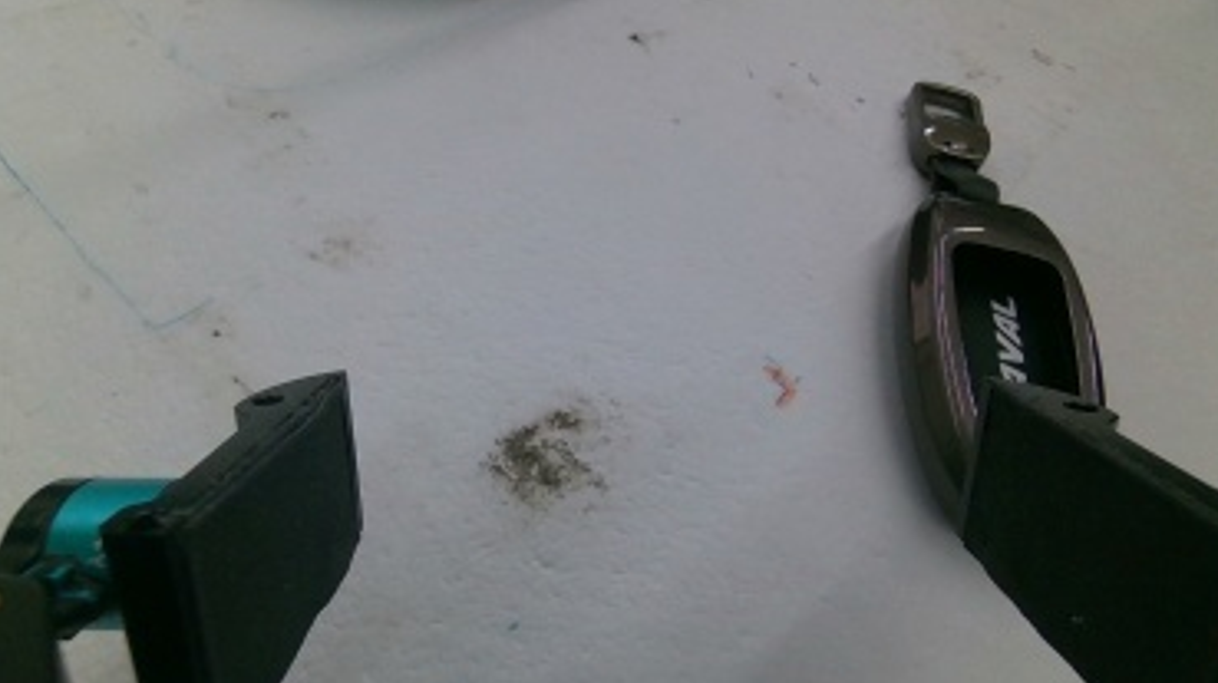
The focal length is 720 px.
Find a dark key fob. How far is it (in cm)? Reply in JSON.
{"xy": [998, 321], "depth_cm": 16.1}
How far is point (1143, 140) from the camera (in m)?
0.233
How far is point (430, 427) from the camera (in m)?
0.148
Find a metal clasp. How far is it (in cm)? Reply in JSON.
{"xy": [948, 133], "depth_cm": 20.8}
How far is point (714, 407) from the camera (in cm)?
15.7
